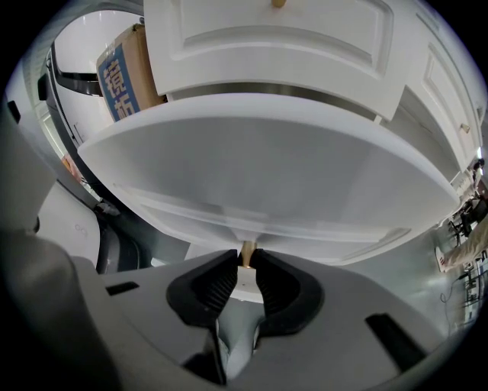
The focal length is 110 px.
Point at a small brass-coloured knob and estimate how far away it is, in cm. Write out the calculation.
Position in the image: (245, 253)
Opposite edges: (242, 265), (250, 241)
Apparent span = sqrt((250 - 242)**2 + (265 - 241)**2) = 25 px
Actual span ~ 2.1 cm
Distance = focal length * actual span / apparent span = 110 * 2.1 / 25 = 9.2 cm
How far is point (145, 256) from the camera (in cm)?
42.3
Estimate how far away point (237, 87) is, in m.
0.125
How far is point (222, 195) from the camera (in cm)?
6.5
